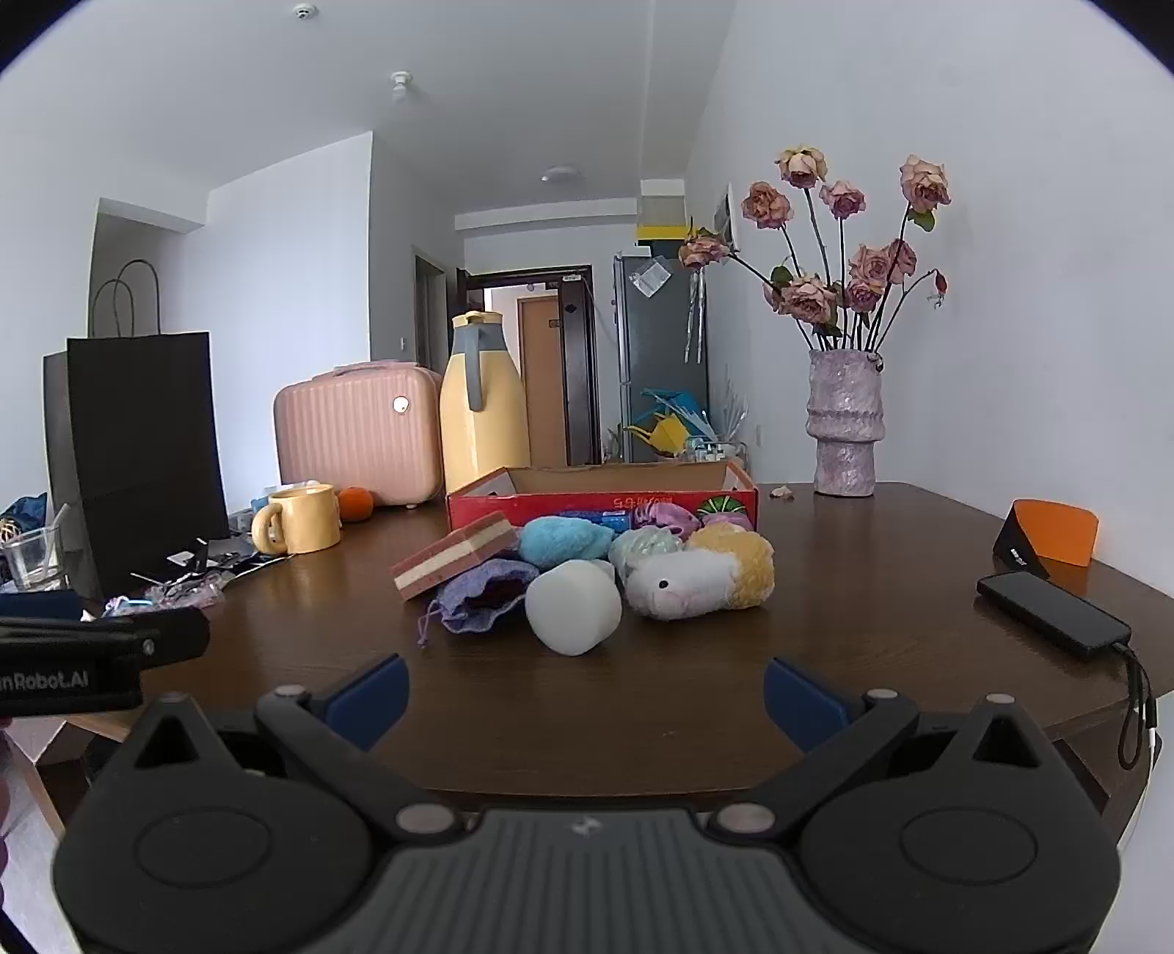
If the yellow mug and the yellow thermos jug were accidentally swapped, on which side of the yellow thermos jug would the yellow mug then be, right or left?
Right.

Suppose the arm on whichever side of the frame is closer handles the yellow mug. Is that the right-side arm?
No.

With y growing downward, would a filter keeping objects whose y is smaller than the y of the yellow thermos jug keep the white plush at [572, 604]?
No.

